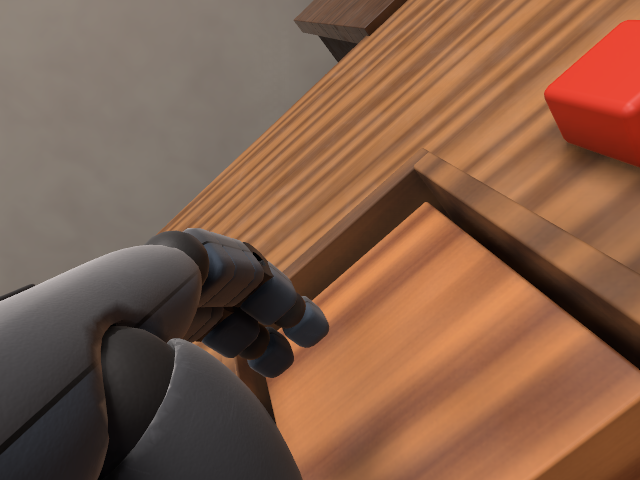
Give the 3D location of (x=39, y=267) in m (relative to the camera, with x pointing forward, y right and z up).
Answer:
(2.062, -1.294, -0.127)

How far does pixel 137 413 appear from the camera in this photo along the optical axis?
0.064 meters

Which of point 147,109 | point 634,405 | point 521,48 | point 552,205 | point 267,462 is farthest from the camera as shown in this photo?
point 147,109

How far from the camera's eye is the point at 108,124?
6.137 feet

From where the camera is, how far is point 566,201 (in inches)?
13.63

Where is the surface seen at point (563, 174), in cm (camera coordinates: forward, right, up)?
(36.5, 19.9, 5.4)

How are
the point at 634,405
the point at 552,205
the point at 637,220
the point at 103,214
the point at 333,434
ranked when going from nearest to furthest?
the point at 634,405
the point at 333,434
the point at 637,220
the point at 552,205
the point at 103,214

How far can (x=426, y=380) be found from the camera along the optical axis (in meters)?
0.213

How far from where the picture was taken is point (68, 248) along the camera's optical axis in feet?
6.752

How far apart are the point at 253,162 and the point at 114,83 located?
4.103 ft

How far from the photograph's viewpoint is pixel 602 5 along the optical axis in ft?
1.561

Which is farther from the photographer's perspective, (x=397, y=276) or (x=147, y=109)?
(x=147, y=109)

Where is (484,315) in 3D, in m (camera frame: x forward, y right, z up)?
(0.215, 0.079, -0.036)

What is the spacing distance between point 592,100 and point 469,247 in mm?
160

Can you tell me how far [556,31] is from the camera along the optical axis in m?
0.500

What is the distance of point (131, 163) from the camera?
1.965 m

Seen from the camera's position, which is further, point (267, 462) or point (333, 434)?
point (333, 434)

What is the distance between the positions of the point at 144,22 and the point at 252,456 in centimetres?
200.7

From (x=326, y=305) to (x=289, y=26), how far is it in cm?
185.4

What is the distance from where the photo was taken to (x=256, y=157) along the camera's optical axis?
0.897 m

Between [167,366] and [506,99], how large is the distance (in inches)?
19.58

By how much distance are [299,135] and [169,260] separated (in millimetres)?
748

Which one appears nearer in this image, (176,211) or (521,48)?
(521,48)
